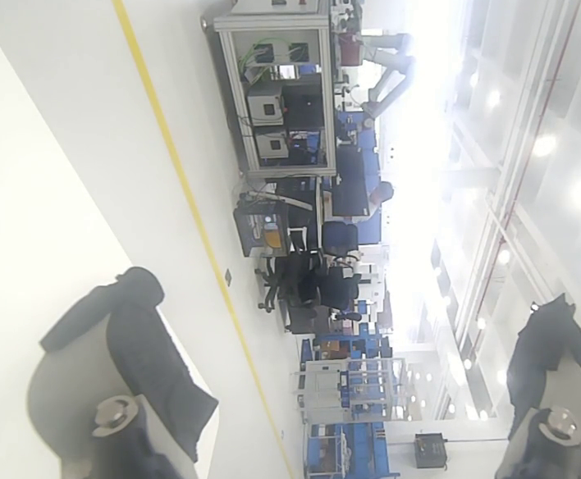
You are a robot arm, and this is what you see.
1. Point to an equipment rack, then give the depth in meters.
(275, 85), 3.40 m
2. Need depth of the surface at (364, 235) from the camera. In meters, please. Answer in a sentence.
The camera is separated from the surface at (364, 235) by 4.42 m.
